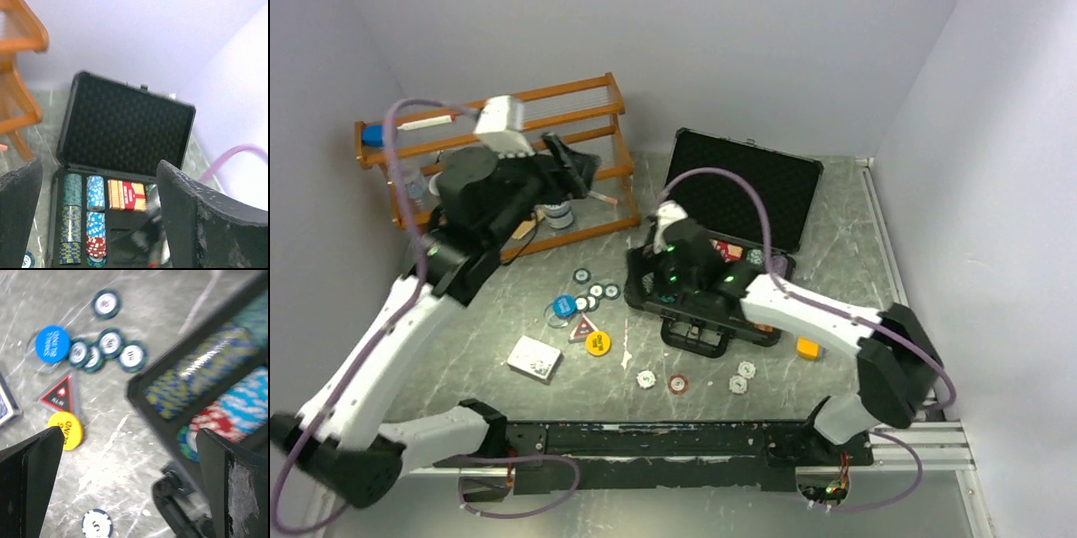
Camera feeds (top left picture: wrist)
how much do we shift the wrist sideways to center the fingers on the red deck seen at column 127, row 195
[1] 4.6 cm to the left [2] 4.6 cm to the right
[2]
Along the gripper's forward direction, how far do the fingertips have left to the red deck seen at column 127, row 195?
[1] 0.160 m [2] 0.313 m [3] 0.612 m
[1]
